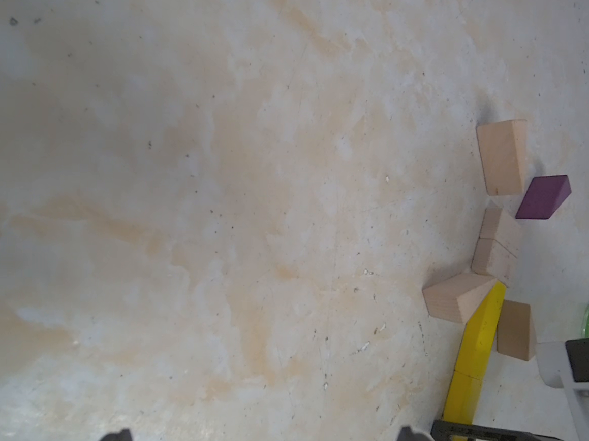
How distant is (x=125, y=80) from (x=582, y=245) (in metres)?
0.635

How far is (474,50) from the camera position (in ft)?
1.054

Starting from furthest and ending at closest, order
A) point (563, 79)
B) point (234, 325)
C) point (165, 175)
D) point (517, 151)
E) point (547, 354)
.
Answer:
1. point (563, 79)
2. point (517, 151)
3. point (547, 354)
4. point (234, 325)
5. point (165, 175)

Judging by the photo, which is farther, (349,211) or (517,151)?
(517,151)

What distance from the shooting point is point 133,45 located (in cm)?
14.4

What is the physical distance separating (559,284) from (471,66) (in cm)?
33.8

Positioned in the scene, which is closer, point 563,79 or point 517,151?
point 517,151

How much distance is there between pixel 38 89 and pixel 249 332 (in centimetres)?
14.4

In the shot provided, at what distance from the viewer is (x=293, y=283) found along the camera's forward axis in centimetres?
20.6

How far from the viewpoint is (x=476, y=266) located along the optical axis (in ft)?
1.115

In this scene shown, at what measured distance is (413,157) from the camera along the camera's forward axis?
275 millimetres

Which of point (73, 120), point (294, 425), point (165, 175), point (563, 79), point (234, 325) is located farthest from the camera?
point (563, 79)

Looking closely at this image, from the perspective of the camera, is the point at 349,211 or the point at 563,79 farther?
the point at 563,79

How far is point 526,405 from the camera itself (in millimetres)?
461

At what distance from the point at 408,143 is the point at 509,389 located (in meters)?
0.332

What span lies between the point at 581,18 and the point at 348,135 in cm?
42.6

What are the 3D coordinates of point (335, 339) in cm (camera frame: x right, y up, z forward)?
(2.7, -7.6, 23.2)

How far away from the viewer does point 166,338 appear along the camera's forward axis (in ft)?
0.513

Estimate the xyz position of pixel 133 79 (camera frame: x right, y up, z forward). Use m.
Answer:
(-0.070, 0.057, 0.144)

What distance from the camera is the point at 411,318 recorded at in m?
0.287

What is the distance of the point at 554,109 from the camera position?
0.443 meters

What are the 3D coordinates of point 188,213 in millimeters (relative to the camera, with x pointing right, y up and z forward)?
(-52, 3, 162)

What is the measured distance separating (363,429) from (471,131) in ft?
0.821
